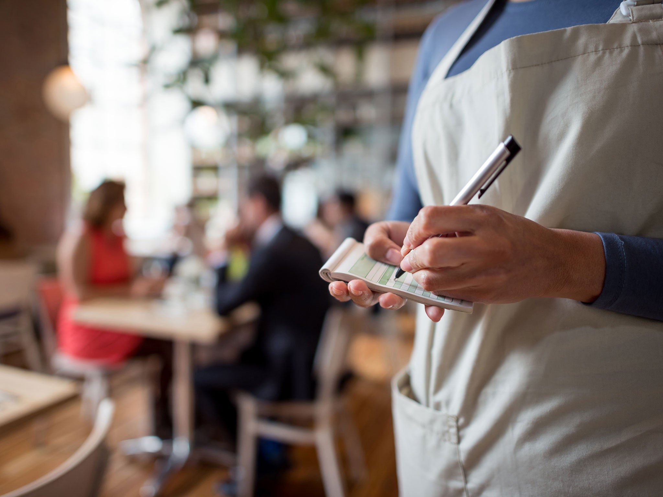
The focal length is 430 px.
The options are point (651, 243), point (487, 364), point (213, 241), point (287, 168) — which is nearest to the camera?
point (651, 243)

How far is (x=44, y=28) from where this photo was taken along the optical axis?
4.74 m

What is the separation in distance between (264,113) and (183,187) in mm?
3708

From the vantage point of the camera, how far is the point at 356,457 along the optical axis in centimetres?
242

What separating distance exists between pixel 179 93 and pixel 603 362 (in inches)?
136

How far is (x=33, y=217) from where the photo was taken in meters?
4.76

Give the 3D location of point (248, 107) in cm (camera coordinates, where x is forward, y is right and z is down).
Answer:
(368, -71, -121)

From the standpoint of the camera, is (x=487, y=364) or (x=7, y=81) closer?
(x=487, y=364)

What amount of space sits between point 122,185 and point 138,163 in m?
4.45

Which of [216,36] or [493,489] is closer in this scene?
[493,489]

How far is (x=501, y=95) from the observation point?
2.07 feet

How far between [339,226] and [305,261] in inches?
89.8

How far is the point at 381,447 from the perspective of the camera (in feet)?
8.94

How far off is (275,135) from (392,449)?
276 centimetres

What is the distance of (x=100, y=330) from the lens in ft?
8.05

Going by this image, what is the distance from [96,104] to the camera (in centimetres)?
561

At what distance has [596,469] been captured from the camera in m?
0.57

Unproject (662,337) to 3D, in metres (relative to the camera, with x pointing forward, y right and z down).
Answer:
(0.57, 0.44, 0.12)

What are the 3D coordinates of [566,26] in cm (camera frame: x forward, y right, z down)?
(66, 36, -34)

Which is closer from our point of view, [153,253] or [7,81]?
[7,81]

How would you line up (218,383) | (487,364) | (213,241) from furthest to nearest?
(213,241), (218,383), (487,364)

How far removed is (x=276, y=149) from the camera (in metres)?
4.13

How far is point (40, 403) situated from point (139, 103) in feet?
19.9
